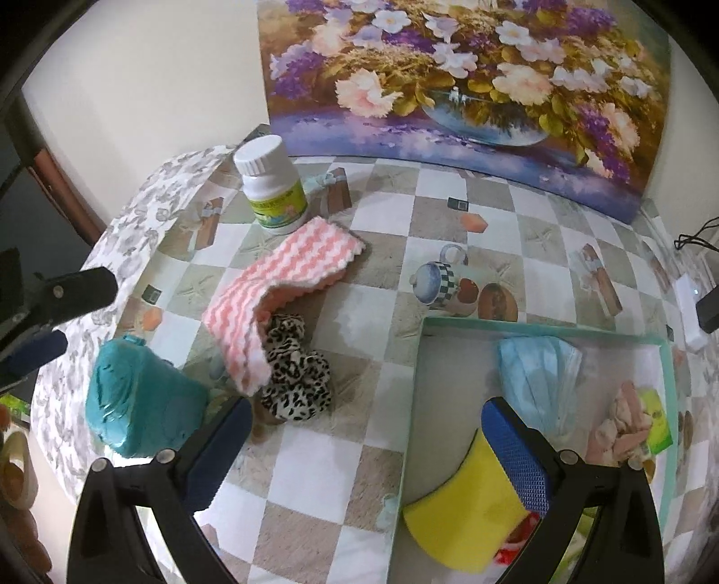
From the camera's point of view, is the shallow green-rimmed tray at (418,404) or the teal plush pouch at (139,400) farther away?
the shallow green-rimmed tray

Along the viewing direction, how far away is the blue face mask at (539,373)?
16.3cm

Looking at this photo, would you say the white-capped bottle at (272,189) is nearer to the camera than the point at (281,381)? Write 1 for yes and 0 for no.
0

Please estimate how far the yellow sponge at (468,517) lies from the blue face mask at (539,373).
10.9cm

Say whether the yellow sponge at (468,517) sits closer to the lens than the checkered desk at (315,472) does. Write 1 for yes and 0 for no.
1

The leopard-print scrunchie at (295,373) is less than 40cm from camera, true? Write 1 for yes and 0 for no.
1

